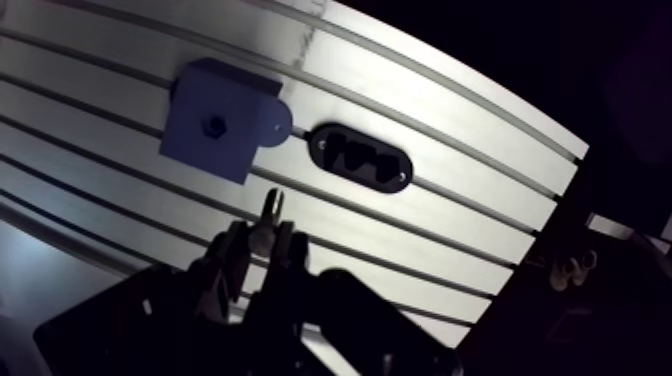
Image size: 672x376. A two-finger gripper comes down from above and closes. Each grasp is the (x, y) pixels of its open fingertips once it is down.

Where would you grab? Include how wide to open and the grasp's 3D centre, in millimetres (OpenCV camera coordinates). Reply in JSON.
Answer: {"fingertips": [[352, 204], [379, 122]], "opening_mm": 84, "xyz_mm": [32, -31, 357]}

